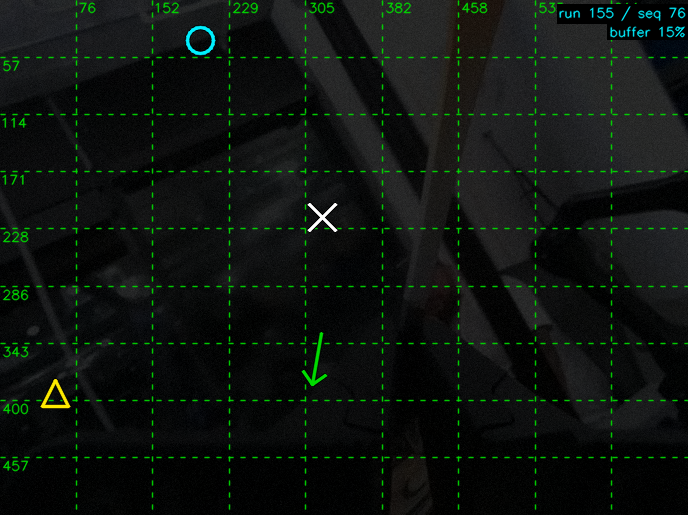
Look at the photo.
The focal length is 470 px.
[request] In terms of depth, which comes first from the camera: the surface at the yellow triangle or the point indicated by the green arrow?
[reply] The point indicated by the green arrow
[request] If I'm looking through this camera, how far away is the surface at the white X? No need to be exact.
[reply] 12 feet
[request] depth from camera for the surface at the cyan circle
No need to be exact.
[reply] 11 feet
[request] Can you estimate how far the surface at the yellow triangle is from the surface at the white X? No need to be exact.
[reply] 7 feet
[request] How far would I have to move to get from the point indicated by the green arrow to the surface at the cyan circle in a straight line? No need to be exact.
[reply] 12 feet
